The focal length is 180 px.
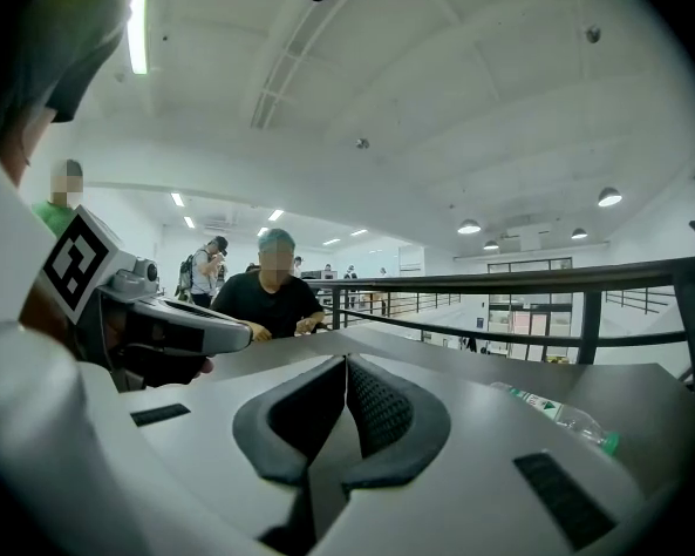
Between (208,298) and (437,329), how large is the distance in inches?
89.36

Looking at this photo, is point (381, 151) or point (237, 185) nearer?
point (237, 185)

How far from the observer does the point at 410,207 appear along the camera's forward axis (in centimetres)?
426.3

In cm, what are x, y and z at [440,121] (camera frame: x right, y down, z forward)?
(156.2, -258.5, 213.1)

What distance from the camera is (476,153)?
2.585 metres

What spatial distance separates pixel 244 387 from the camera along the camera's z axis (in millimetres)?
331

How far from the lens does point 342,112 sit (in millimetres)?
2152

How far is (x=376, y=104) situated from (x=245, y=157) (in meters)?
2.173

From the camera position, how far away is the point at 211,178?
188.0 cm

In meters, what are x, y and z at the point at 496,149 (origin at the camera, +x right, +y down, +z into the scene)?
(2.924, -2.450, 2.341)

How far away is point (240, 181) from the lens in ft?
7.009

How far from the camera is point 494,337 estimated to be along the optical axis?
561 millimetres

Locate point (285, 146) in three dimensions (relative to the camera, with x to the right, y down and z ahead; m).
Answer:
(-1.039, -2.187, 2.419)

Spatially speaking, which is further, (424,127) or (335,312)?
(424,127)

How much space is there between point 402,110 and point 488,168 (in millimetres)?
2361

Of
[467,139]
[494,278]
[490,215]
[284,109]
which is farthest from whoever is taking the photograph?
[490,215]

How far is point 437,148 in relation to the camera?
8.871 feet

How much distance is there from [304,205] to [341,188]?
0.862m

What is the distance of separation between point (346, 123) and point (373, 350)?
11.005 ft

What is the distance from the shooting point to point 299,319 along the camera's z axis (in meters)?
1.024

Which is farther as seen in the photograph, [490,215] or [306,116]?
[490,215]

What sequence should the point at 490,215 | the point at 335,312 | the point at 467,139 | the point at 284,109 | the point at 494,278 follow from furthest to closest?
the point at 490,215 → the point at 467,139 → the point at 284,109 → the point at 335,312 → the point at 494,278

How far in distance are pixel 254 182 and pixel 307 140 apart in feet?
4.188
